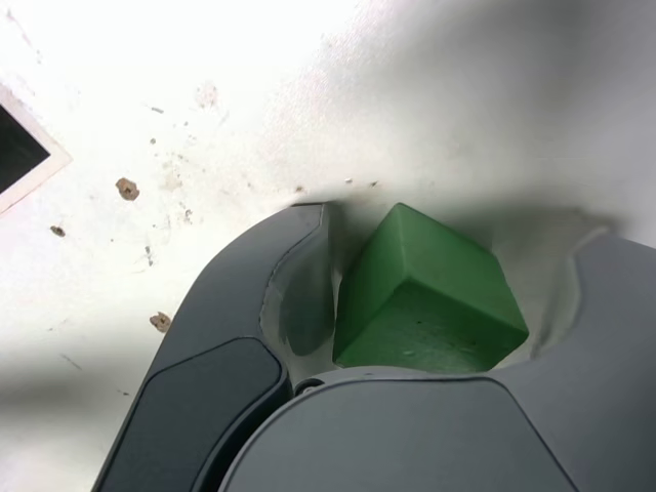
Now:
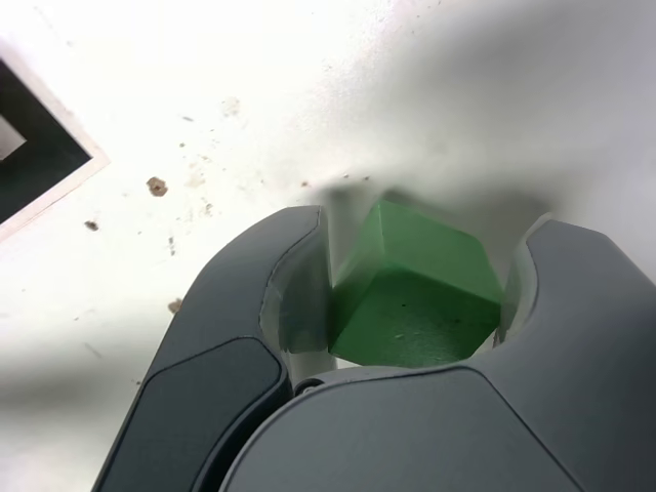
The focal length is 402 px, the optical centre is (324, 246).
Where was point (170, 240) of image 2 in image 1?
[147, 249]
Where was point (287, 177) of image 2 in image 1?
[279, 181]
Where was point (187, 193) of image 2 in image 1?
[162, 197]
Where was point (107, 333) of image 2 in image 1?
[85, 345]
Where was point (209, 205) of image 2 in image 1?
[188, 211]
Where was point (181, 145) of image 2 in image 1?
[152, 141]
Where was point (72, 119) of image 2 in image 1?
[22, 108]
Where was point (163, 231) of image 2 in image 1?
[138, 239]
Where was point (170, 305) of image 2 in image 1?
[152, 319]
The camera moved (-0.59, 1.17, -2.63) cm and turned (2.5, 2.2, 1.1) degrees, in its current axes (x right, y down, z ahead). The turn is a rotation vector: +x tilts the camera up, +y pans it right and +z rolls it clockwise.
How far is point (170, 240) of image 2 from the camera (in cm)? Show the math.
Match in image 1: (147, 249)
Lens distortion: small
With the camera's turn undone = (147, 249) rotated by (-2.5, -2.2, -1.1) degrees = (128, 270)
Disparity in x = 128 - 170 = -42 px
Pixels from centre = 128 - 324 = -196 px
Depth = (focal length × move right - pixels from centre × move ahead) / disparity = (402 × (-0.59) - (-196) × (-2.63)) / (-42) = (-237.18 - 515.48) / (-42) = -752.66 / (-42) = 17.9 cm
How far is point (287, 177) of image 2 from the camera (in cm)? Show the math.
Match in image 1: (279, 181)
Lens distortion: small
With the camera's turn undone = (279, 181) rotated by (-2.5, -2.2, -1.1) degrees = (263, 200)
Disparity in x = 263 - 287 = -24 px
Pixels from centre = 263 - 324 = -61 px
Depth = (focal length × move right - pixels from centre × move ahead) / disparity = (402 × (-0.59) - (-61) × (-2.63)) / (-24) = (-237.18 - 160.43) / (-24) = -397.61 / (-24) = 16.6 cm
